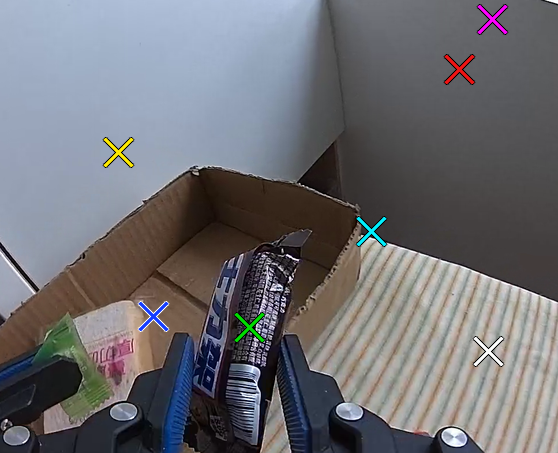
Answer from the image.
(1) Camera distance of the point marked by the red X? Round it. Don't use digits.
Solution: Fifty centimetres
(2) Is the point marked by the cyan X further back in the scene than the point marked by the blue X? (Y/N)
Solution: Y
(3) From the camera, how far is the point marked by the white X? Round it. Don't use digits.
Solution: Twenty centimetres
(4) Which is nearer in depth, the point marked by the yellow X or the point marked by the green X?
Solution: The point marked by the green X
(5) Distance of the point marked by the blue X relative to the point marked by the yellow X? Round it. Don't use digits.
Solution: Sixteen centimetres
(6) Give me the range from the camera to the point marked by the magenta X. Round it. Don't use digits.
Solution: Forty-one centimetres
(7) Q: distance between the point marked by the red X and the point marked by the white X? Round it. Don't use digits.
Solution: Forty-nine centimetres
